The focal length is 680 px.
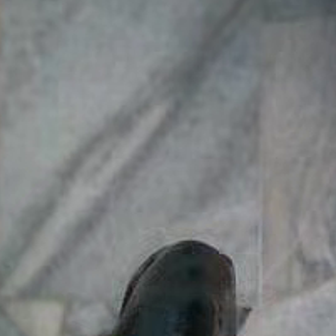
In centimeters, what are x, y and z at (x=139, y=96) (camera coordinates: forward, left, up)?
(68.3, 2.6, 6.9)

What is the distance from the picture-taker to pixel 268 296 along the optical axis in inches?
24.41

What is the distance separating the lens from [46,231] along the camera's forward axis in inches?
27.72

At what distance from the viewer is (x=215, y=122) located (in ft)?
2.145

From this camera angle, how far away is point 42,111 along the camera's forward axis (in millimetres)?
717

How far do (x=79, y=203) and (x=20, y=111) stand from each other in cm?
11.4

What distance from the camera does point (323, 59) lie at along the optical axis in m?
0.622

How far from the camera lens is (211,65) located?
2.164ft

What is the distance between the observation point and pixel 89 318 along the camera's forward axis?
2.234 ft

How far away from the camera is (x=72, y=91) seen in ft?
2.323

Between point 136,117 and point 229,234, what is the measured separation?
0.148 meters

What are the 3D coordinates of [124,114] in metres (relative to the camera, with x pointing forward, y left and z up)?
(0.686, 0.041, 0.051)

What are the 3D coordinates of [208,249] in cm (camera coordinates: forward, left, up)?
(9.4, -0.6, -1.1)

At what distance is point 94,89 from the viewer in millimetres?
700

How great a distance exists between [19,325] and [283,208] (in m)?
0.296
